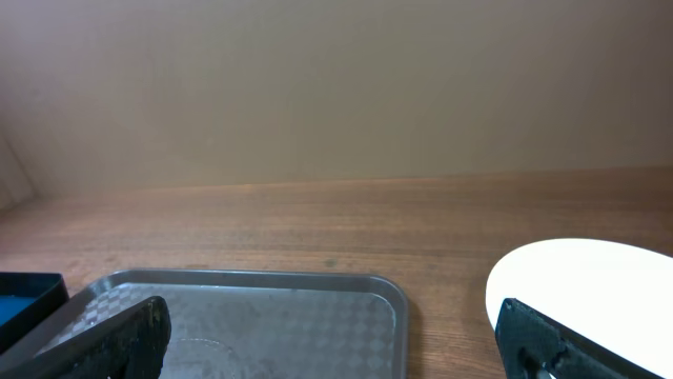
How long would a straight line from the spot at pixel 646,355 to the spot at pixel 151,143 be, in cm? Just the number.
81.5
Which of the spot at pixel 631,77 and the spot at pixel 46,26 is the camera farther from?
spot at pixel 46,26
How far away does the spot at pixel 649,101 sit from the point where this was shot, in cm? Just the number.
48.5
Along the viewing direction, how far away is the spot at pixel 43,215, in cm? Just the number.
74.4
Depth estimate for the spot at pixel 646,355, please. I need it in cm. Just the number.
25.6
